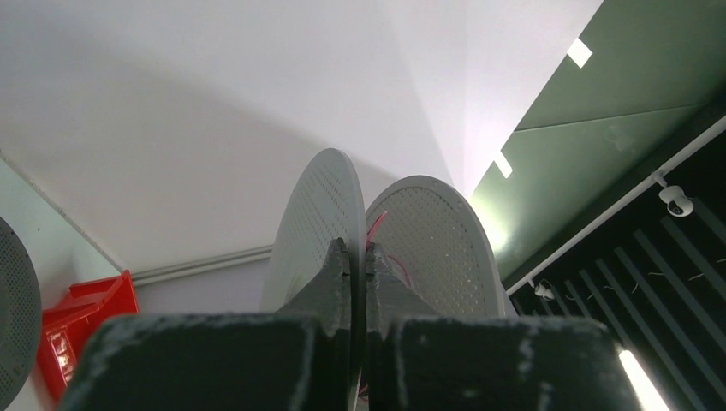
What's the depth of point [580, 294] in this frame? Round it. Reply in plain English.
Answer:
Point [580, 294] lies at roughly 2.23 m from the camera.
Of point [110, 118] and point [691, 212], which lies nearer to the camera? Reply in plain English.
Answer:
Of point [110, 118] and point [691, 212], the shallower in depth is point [110, 118].
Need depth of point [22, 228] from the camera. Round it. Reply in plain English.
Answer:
In camera coordinates, point [22, 228] has a depth of 0.50 m.
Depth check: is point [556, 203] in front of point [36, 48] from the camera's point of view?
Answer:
Nope.
